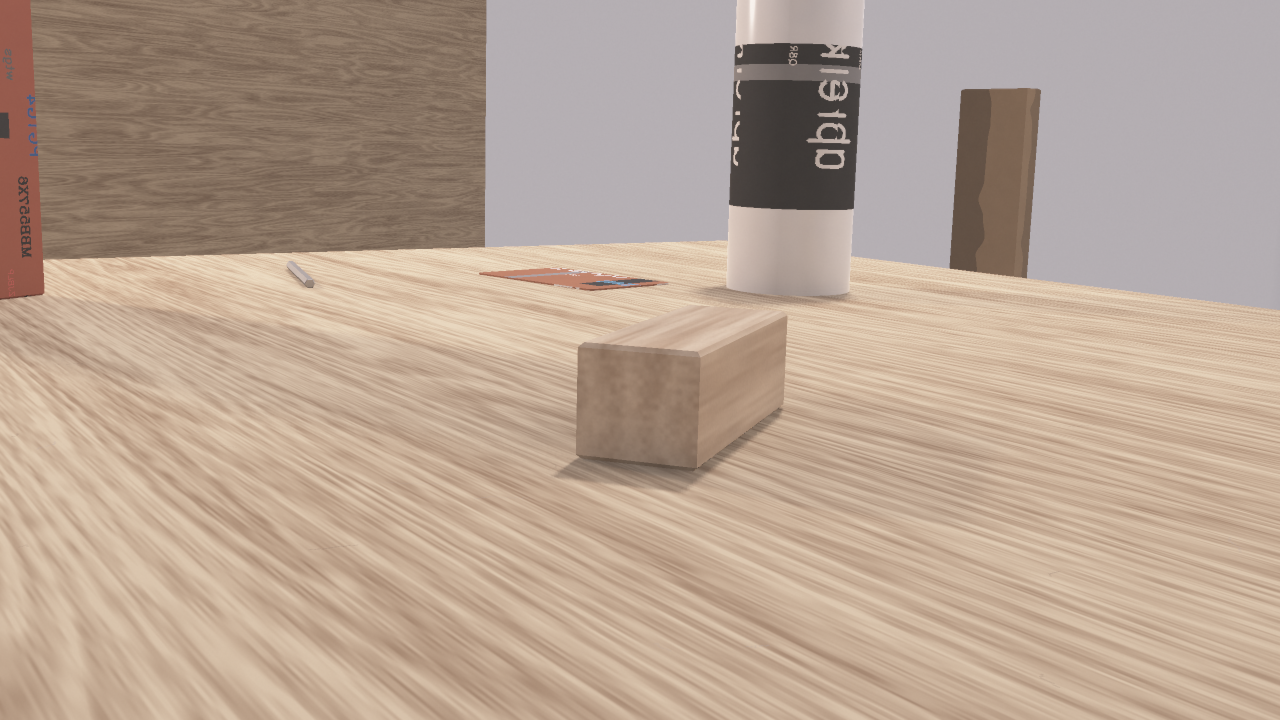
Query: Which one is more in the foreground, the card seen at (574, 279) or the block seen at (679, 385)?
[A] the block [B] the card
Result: A
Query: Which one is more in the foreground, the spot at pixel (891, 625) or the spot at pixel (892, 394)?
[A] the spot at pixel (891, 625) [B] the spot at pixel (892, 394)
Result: A
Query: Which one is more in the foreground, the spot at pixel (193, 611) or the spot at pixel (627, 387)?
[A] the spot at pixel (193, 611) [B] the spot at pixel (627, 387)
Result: A
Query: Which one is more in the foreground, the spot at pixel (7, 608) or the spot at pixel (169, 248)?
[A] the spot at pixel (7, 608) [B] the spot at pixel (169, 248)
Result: A
